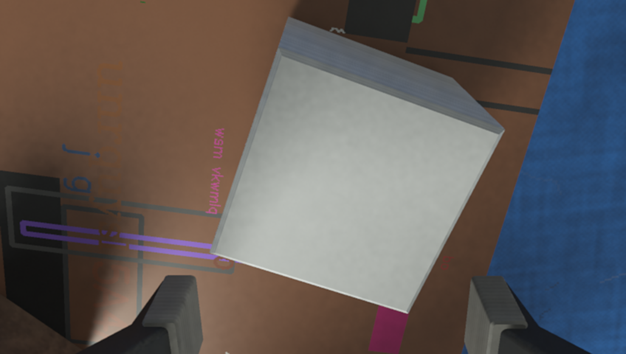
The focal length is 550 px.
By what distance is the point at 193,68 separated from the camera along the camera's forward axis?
13.7 centimetres

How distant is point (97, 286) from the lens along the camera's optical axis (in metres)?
0.162

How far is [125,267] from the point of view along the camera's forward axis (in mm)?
160

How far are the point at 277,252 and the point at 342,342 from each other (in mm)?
74

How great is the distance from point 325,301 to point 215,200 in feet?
0.149

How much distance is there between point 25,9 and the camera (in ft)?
0.430

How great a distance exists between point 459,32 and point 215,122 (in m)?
0.065

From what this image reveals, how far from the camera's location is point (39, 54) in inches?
5.33

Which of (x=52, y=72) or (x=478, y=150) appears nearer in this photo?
(x=478, y=150)

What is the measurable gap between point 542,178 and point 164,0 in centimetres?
10.8

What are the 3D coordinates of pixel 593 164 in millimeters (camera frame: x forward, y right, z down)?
(147, 75, -3)

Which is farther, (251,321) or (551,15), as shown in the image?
(251,321)

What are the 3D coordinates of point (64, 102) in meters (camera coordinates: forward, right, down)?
(0.140, -0.064, -0.019)

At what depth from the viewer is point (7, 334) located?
0.507 feet

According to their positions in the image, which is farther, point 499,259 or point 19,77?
point 499,259

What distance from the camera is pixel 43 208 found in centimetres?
15.2

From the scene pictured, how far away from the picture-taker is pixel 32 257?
0.158m

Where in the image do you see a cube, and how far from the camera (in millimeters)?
(353,169), 101 millimeters
